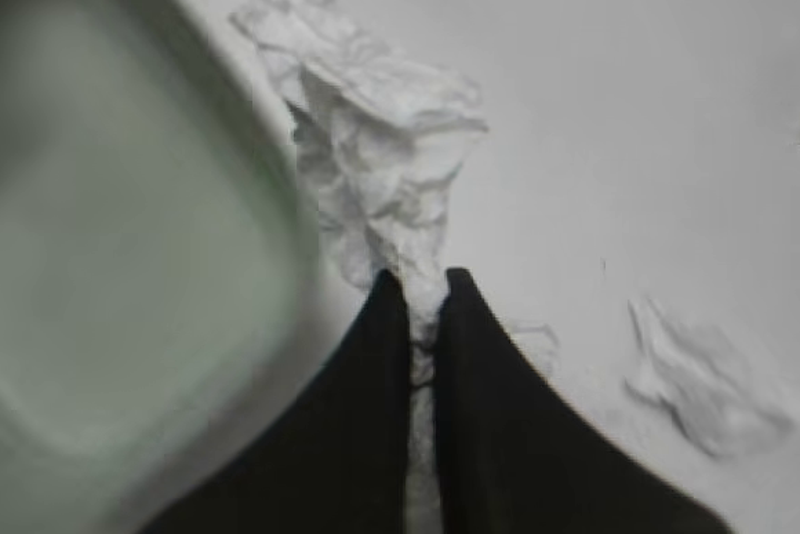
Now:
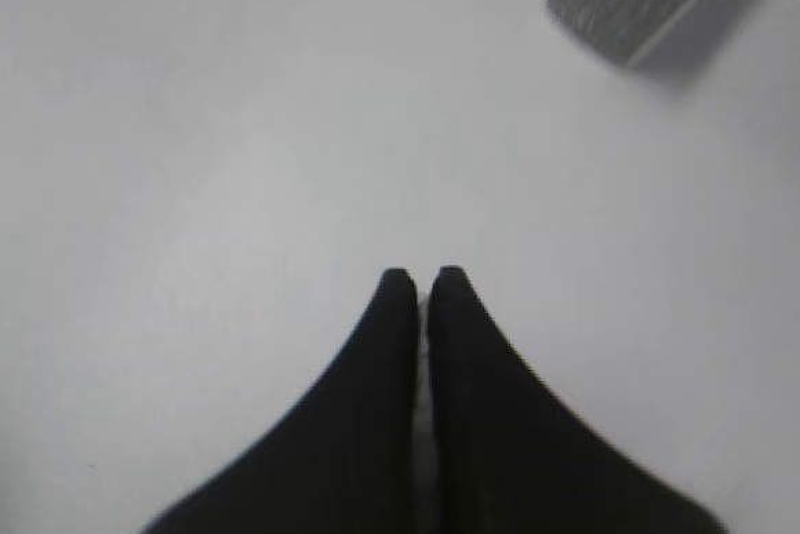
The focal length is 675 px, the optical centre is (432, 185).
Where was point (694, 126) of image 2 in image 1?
out of view
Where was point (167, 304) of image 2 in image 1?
[540, 287]
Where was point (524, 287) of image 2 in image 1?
[774, 349]
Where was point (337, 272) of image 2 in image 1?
[650, 299]
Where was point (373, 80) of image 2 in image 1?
[696, 180]
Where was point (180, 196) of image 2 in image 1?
[560, 221]
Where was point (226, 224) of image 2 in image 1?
[585, 247]
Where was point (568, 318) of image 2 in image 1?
out of view
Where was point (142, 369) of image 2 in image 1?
[518, 323]
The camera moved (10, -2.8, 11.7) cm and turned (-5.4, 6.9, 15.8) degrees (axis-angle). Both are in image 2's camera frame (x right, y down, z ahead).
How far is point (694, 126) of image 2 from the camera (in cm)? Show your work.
Match in image 1: out of view, so can't triangulate
Depth by eye ≈ 23.7 cm
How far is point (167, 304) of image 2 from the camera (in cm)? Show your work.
Match in image 1: (540, 287)
Lens distortion: small
With the camera's turn undone = (540, 287) rotated by (5.4, -6.9, -15.8) degrees = (473, 201)
Parallax in x = 473 - 167 = 306 px
Pixels from centre = 473 - 432 = 41 px
Depth = (focal length · move right - pixels from centre · move ahead) / parallax = (675 · 10 - 41 · 11.7) / 306 = (6750 - 479.7) / 306 = 6270.3 / 306 = 20.5 cm
